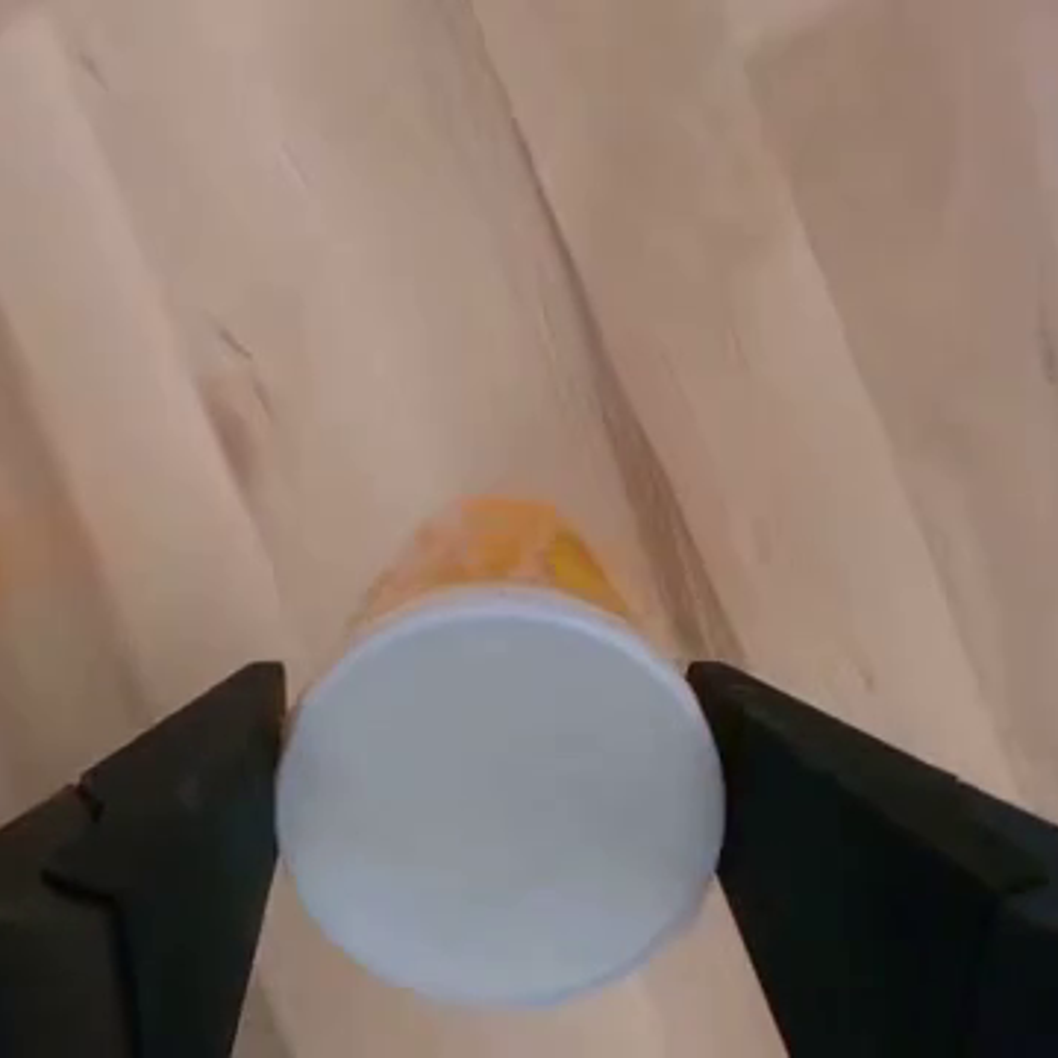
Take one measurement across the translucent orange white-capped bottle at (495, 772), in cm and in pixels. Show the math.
Actual size ≈ 4.3 cm
Endpoints: (310, 910), (656, 653)
Size in the image = √((656 - 310)² + (910 - 653)²) = 431 px
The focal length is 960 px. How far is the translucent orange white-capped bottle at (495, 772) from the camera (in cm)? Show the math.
Depth = focal length · actual size / size in the image = 960 · 4.3 / 431 = 9.6 cm
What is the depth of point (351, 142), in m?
0.21
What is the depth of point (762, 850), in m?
0.09
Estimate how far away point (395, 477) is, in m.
0.22
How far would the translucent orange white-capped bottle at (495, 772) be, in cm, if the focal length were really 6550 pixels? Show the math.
Depth = focal length · actual size / size in the image = 6550 · 4.3 / 431 = 65.3 cm
